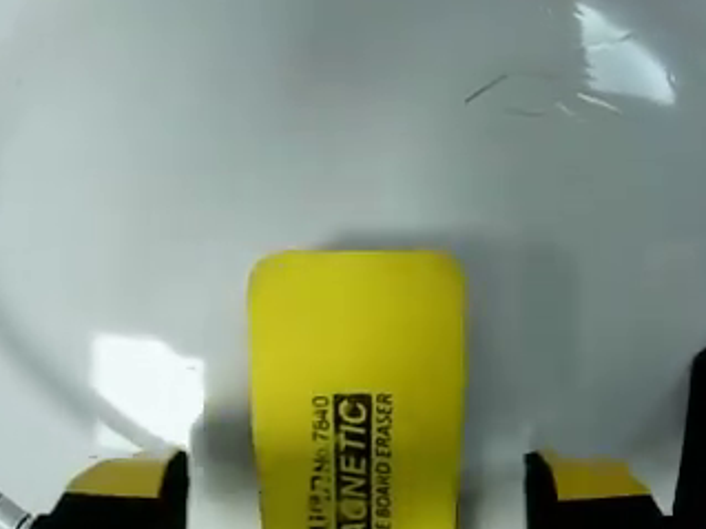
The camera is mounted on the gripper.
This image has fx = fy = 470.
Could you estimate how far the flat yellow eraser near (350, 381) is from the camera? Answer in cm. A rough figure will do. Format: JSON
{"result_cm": 10}
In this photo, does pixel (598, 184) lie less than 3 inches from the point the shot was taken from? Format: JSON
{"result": false}
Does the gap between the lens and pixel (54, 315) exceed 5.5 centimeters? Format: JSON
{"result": true}
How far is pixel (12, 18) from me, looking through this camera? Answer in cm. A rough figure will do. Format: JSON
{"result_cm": 14}
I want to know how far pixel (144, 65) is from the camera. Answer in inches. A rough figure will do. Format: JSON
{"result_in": 5}
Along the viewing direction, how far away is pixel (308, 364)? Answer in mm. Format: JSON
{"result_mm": 104}
